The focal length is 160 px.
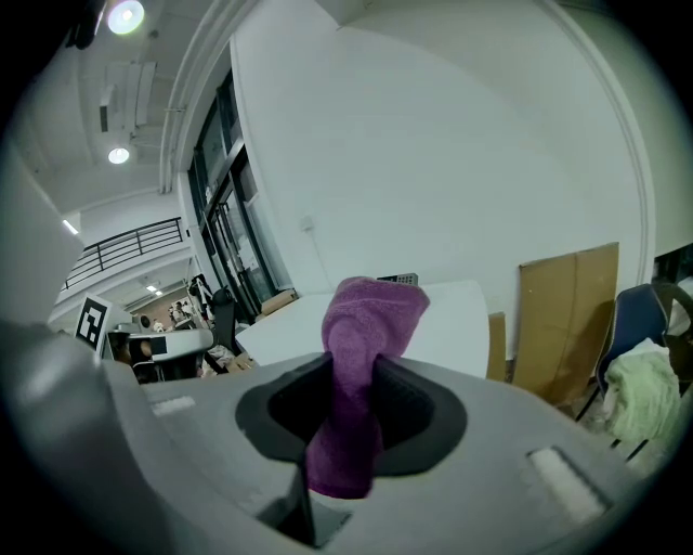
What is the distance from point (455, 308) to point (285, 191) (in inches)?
47.70

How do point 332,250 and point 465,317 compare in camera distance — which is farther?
point 332,250

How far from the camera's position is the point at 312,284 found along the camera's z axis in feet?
3.972

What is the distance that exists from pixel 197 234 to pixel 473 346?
5185 millimetres

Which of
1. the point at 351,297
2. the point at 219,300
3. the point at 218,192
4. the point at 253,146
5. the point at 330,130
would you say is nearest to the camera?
the point at 351,297

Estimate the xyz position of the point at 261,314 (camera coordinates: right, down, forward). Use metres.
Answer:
(-0.724, 0.337, 1.261)

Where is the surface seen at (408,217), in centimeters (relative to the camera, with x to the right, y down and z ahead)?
(28.8, -27.2, 72.5)

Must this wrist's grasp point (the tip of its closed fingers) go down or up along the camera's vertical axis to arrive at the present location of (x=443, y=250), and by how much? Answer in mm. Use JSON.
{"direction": "up", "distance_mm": 163}

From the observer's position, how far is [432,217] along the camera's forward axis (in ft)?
2.198

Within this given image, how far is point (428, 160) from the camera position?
59.2 cm

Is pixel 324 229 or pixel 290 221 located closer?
pixel 324 229

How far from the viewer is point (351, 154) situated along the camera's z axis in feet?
2.465

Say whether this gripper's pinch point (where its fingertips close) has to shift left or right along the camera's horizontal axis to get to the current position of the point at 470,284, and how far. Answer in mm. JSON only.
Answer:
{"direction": "right", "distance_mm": 447}

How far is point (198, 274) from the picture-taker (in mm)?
3318

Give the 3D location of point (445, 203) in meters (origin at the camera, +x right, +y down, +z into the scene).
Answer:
(0.427, -0.312, 0.621)

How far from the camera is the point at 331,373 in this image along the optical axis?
0.304 feet

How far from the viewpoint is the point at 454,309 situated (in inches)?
16.36

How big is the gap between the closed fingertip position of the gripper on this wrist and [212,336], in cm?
17.7

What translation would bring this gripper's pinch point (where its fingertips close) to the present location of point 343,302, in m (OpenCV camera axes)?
(0.004, -0.034, 0.004)

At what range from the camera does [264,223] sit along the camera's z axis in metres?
1.897

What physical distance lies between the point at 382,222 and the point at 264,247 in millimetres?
1796

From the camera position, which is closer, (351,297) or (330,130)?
(351,297)

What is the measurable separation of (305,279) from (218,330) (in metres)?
1.152

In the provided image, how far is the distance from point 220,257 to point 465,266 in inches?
153.92

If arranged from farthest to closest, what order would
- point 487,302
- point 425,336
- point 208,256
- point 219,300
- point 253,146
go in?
point 208,256 > point 219,300 > point 253,146 > point 487,302 > point 425,336

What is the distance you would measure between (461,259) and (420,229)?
9.34 inches

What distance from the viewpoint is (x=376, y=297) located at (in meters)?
0.109
